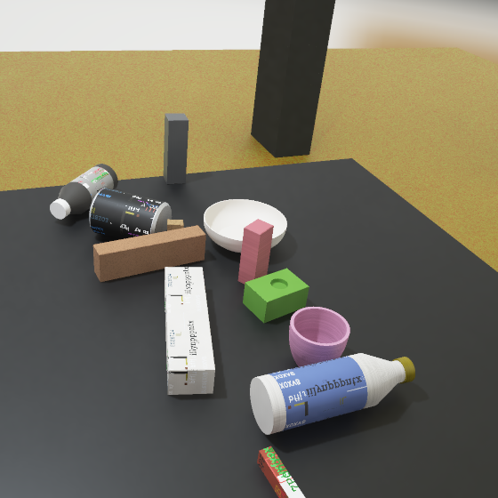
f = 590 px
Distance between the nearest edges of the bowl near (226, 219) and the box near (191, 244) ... 15 millimetres
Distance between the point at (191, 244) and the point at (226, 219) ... 128 millimetres
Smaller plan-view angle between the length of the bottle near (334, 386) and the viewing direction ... 64 degrees
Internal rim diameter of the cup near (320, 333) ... 65 millimetres
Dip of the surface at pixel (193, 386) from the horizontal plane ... 90 degrees
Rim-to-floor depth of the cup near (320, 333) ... 56 millimetres
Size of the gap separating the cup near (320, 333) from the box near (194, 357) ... 96 millimetres
